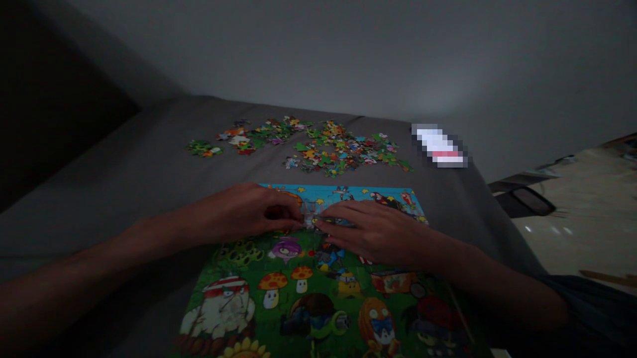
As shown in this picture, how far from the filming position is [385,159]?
32.4 cm

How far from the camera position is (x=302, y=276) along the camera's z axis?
0.600 ft

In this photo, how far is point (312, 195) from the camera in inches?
10.02

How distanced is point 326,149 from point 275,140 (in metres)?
0.10

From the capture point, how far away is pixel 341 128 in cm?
37.0

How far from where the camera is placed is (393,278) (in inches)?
7.55

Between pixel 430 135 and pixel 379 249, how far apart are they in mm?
373

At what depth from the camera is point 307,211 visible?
0.24 meters

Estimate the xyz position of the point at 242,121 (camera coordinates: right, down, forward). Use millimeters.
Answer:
(-169, -163, 336)

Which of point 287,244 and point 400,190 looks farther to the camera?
point 400,190

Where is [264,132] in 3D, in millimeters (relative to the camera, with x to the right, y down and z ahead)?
(-121, -128, 325)

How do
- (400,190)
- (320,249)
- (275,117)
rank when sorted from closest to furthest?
(320,249) → (400,190) → (275,117)

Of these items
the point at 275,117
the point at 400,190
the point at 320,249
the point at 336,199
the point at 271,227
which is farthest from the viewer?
the point at 275,117

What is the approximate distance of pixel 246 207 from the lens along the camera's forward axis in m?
0.15

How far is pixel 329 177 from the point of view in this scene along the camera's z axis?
284 mm

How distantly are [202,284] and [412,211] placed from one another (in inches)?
11.64

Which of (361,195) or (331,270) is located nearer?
(331,270)

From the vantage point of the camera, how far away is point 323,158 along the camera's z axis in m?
0.30

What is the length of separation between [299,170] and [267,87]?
0.987 ft

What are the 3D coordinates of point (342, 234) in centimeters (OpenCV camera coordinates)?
(2.2, 8.2, 18.1)

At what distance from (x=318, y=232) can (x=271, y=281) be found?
0.278 feet

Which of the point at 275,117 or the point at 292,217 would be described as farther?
the point at 275,117

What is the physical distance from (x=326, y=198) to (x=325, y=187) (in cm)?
2.5
